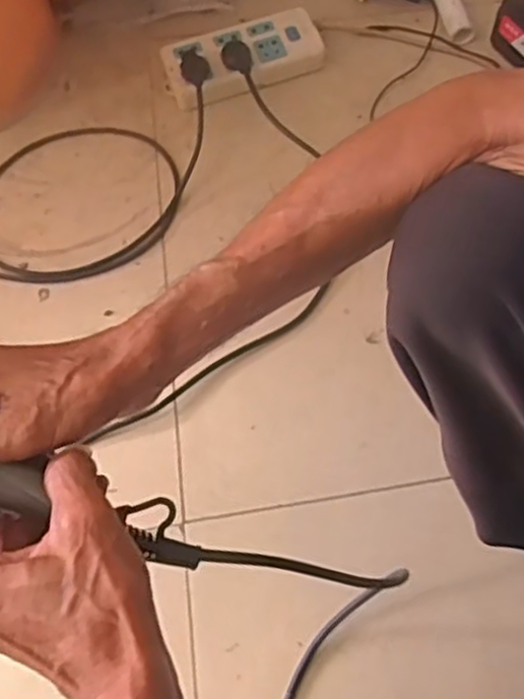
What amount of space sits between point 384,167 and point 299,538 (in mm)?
390

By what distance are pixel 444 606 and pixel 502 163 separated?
0.423 m

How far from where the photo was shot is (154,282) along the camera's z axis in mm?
733

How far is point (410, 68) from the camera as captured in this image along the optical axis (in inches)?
31.58

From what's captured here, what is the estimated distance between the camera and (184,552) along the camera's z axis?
0.407 meters

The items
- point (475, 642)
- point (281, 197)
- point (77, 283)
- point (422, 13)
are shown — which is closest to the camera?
point (281, 197)

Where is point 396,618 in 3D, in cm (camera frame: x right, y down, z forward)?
(11.8, 22.6, 63.3)

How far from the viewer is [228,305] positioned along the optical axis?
0.382 m

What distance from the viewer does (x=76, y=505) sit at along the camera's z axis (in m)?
0.346

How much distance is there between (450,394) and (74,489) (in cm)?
18.8

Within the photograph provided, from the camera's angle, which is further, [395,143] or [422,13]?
[422,13]

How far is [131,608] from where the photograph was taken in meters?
0.336

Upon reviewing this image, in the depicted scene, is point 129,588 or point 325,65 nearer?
point 129,588

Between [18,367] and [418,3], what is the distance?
2.261ft

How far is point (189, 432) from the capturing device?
0.684 metres

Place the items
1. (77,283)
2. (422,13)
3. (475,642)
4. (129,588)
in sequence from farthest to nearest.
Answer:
1. (422,13)
2. (77,283)
3. (475,642)
4. (129,588)

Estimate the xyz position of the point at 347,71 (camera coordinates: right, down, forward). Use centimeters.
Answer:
(10.3, -33.4, 80.4)

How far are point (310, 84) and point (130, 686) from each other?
2.164ft

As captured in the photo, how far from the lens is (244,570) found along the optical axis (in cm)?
65.1

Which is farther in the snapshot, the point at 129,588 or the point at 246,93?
the point at 246,93

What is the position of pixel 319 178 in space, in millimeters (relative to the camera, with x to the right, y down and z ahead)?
(32, -93, 372)

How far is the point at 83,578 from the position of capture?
0.335 m

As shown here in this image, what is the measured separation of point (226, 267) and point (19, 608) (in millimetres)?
182
